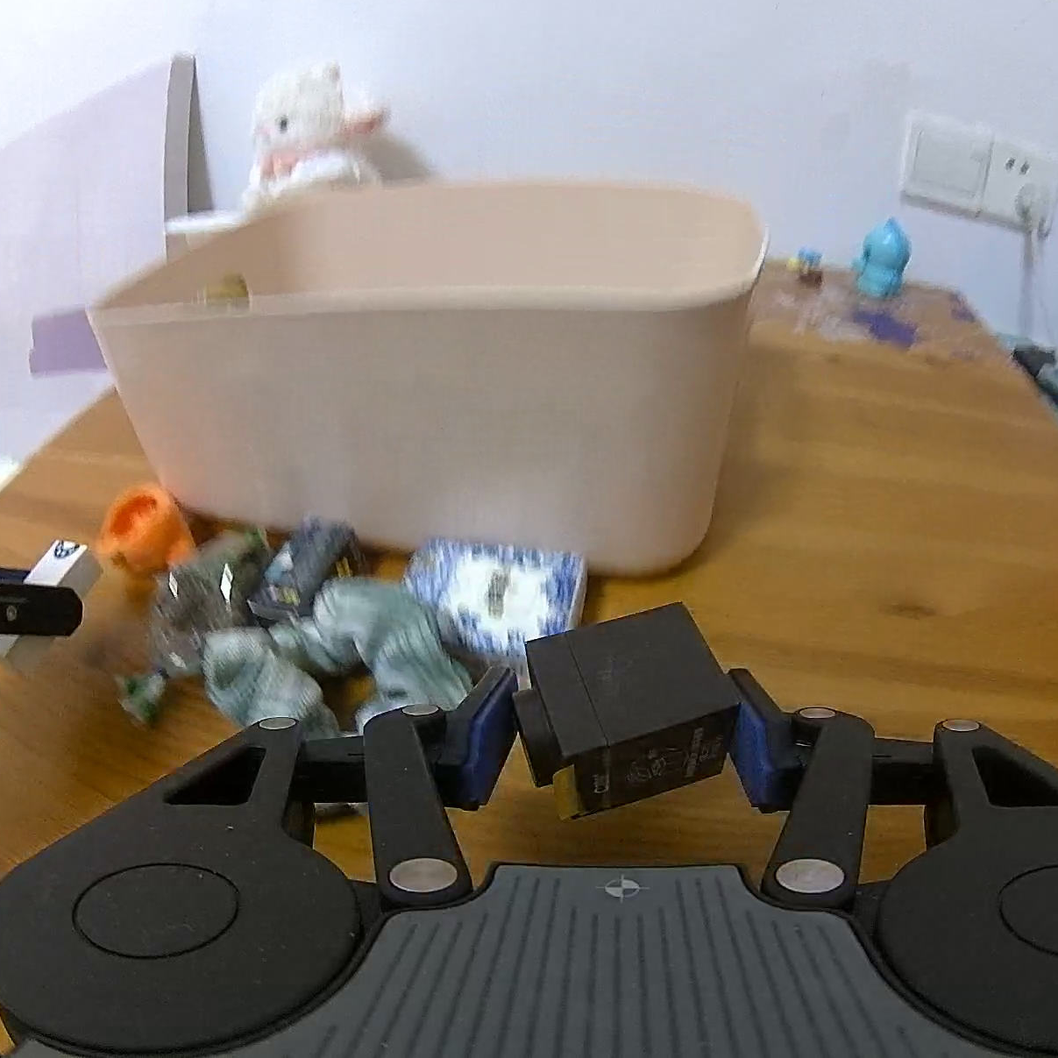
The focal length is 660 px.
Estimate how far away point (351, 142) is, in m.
0.497
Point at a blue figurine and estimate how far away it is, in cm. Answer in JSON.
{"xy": [883, 257], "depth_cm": 50.8}
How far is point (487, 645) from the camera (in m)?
0.205
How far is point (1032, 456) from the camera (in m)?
0.337
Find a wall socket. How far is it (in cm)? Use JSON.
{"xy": [980, 173], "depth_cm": 49.6}
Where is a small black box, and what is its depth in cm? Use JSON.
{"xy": [630, 712], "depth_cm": 11.7}
